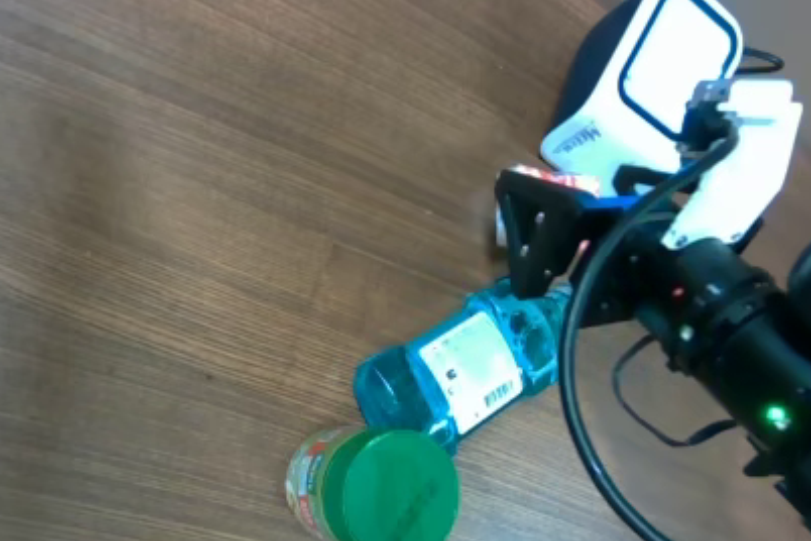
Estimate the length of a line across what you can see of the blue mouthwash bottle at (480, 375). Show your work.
True size ≈ 6.4 cm
Edge pixels: (446, 320), (500, 408)
Size in the image = √((500 − 446)² + (408 − 320)²) = 103 px
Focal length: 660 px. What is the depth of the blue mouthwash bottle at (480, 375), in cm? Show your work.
Distance from the camera = focal length × true size / size in the image = 660 × 6.4 / 103 = 41.0 cm
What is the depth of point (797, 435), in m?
0.275
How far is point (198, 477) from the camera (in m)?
0.363
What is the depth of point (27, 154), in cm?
34.3
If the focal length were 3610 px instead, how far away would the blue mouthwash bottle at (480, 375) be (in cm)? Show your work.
Distance from the camera = focal length × true size / size in the image = 3610 × 6.4 / 103 = 224.3 cm
